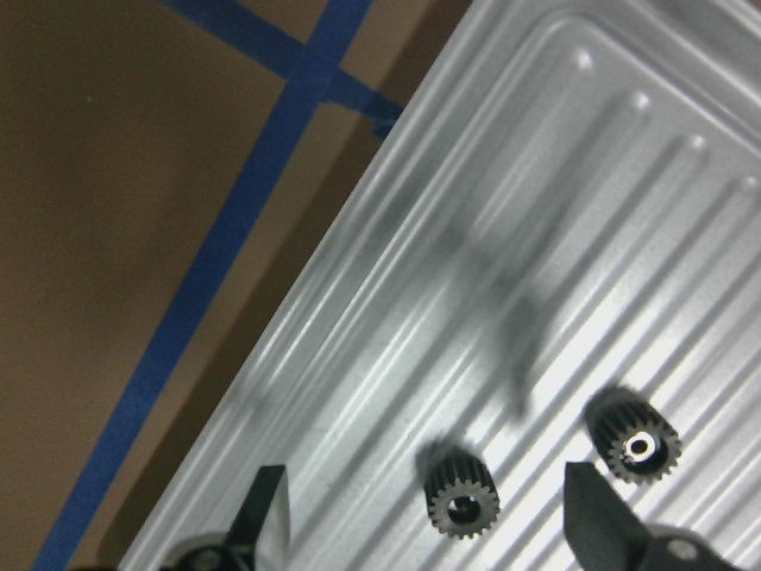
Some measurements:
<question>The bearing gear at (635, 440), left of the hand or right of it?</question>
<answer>right</answer>
